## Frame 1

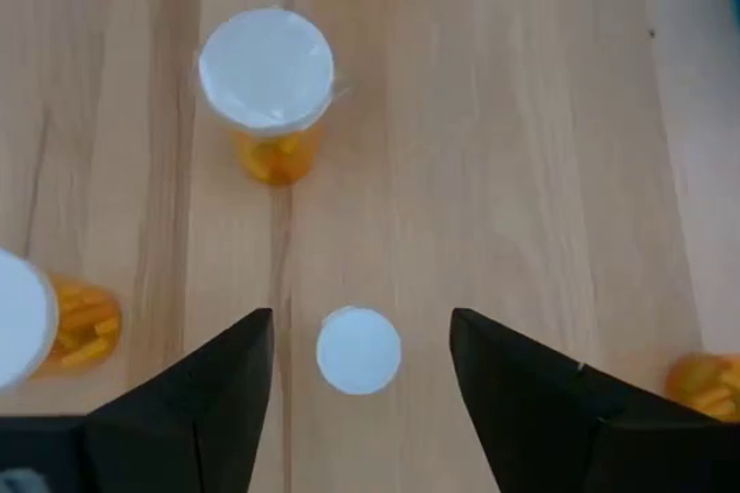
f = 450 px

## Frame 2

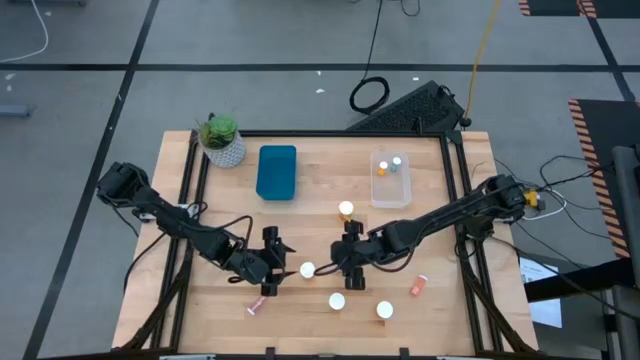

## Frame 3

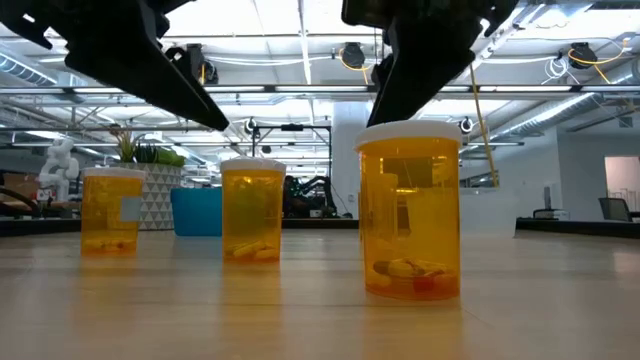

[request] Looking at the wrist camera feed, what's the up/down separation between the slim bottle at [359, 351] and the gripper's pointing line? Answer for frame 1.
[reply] 2.1 cm down
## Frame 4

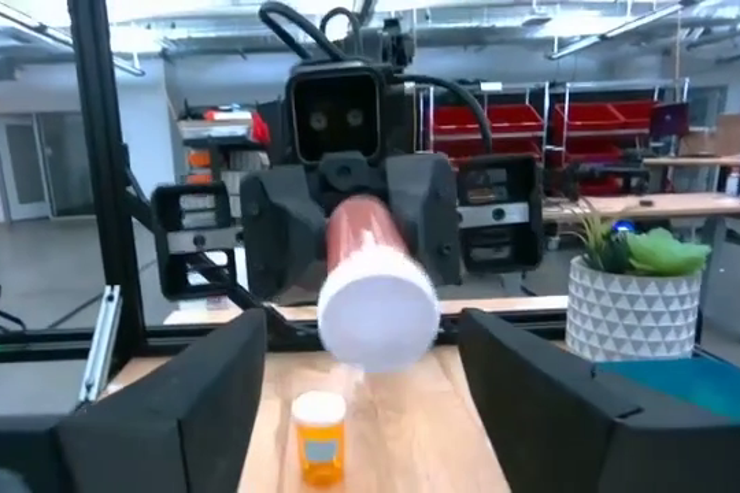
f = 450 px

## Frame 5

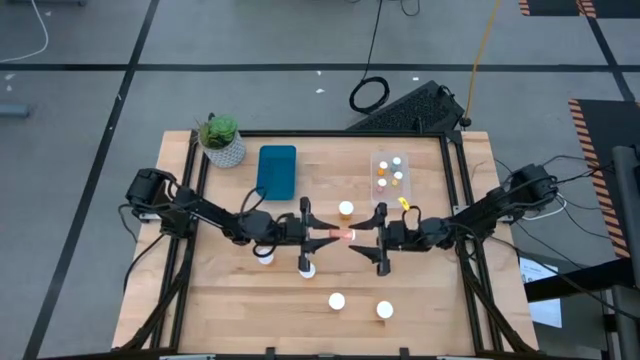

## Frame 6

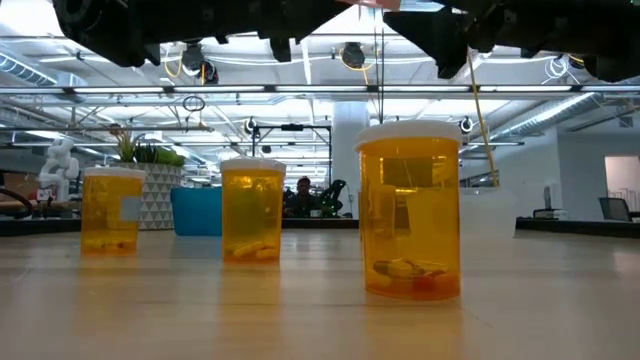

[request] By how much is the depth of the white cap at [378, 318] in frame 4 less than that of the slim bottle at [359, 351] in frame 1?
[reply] 4.2 cm
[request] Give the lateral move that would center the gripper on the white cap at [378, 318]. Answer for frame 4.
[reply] 0.2 cm right
